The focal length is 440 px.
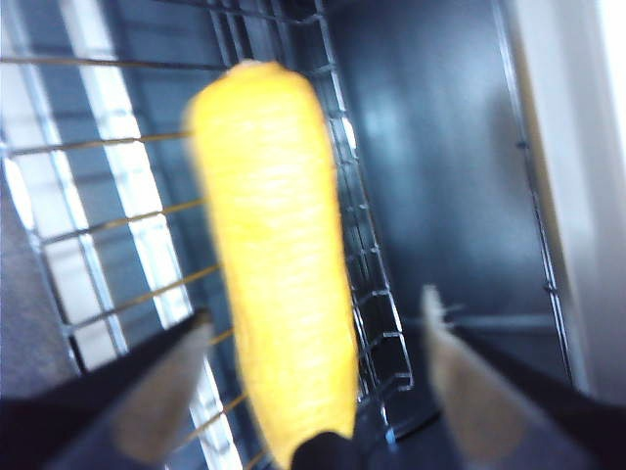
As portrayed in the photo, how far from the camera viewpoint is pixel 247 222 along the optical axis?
0.398 feet

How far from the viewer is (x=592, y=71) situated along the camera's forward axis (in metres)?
0.080

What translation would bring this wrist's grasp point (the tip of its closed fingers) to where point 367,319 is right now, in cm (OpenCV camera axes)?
(3.0, 2.9, 14.9)

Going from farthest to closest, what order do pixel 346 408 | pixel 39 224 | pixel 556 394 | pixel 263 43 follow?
pixel 263 43 → pixel 39 224 → pixel 346 408 → pixel 556 394

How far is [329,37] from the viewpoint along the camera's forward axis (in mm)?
285

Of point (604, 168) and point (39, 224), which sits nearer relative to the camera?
point (604, 168)

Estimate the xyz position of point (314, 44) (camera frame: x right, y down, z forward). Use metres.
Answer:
(-0.004, -0.119, 0.278)

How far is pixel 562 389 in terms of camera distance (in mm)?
70

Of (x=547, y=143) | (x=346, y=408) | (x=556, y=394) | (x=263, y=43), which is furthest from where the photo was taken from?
(x=263, y=43)

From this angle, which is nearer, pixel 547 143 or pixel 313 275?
pixel 547 143

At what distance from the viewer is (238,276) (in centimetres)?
12.1

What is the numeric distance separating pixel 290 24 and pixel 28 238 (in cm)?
18.3

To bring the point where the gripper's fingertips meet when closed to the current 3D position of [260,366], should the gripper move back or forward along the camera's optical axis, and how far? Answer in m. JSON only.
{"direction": "back", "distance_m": 0.020}

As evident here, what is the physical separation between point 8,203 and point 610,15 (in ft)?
0.675

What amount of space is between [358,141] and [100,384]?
0.243 meters

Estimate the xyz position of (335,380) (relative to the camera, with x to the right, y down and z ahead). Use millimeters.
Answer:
(4, 38, 113)

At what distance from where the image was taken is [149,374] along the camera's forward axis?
0.078 meters

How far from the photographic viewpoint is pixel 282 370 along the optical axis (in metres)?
0.112

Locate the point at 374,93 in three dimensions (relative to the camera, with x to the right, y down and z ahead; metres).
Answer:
(0.034, -0.089, 0.279)

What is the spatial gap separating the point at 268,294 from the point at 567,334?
0.237 feet

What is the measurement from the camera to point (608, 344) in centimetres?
9.7

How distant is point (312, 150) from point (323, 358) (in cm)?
5.8

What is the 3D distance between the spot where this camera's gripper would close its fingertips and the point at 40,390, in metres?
0.127

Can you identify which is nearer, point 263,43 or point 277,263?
point 277,263

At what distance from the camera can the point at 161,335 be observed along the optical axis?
9.5cm

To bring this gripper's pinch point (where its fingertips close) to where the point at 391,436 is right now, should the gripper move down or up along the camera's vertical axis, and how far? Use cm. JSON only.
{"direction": "down", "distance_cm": 7.1}

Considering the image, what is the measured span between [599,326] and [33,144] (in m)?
0.199
